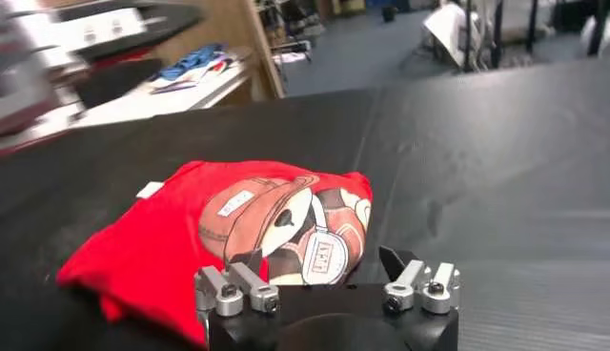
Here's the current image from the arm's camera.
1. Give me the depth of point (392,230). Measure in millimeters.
312 millimeters
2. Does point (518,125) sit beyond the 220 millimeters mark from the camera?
Yes
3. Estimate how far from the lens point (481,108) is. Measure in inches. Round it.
21 inches
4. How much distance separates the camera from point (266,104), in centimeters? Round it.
72 centimeters
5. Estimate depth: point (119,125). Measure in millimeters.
757 millimeters
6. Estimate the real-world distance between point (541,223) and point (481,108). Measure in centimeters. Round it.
29 centimeters
